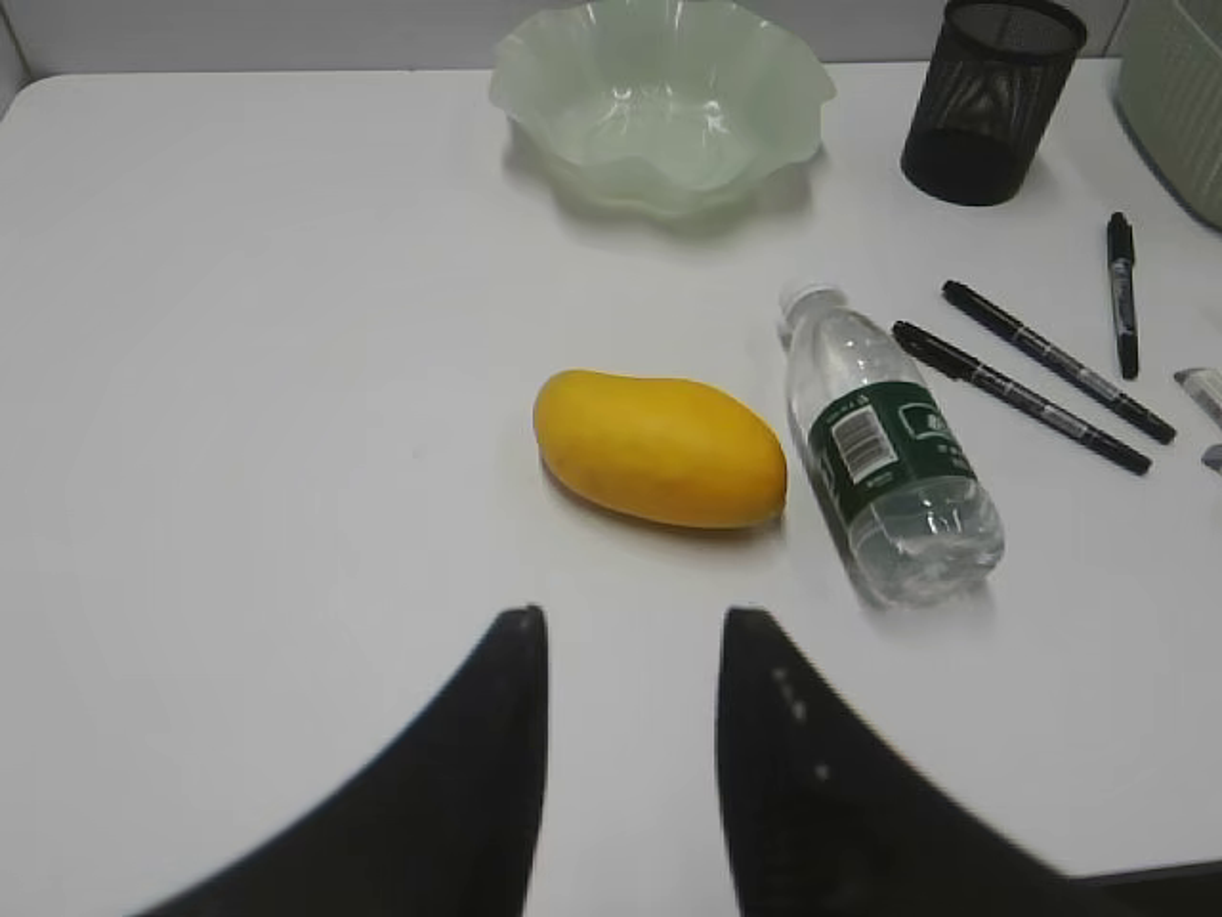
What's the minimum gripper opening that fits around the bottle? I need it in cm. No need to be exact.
Approx. 6 cm
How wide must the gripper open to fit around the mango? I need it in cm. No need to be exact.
Approx. 6 cm
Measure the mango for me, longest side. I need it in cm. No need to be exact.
Approx. 11 cm
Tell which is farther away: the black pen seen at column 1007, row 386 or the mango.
The black pen
